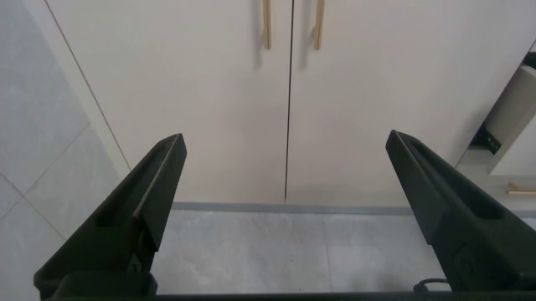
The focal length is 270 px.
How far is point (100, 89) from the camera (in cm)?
52.2
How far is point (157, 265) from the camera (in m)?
0.739
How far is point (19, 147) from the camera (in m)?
0.436
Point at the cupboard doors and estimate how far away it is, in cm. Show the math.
Pixel: (378, 84)
Edge pixels: (291, 103), (494, 103)
Apparent size = 494 − 291 = 203 px
Actual size ≈ 39.1 cm
Depth = focal length × actual size ÷ apparent size = 270 × 39.1 ÷ 203 = 52.0 cm
